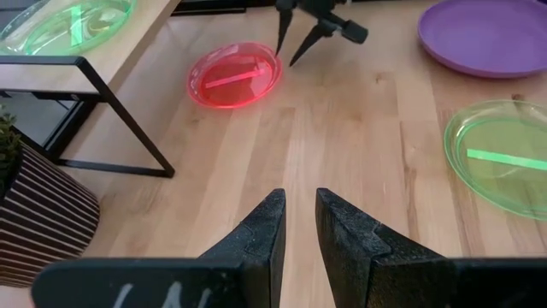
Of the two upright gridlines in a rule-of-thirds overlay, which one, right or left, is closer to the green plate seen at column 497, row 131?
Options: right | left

right

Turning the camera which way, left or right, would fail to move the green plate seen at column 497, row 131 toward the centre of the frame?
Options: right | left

left

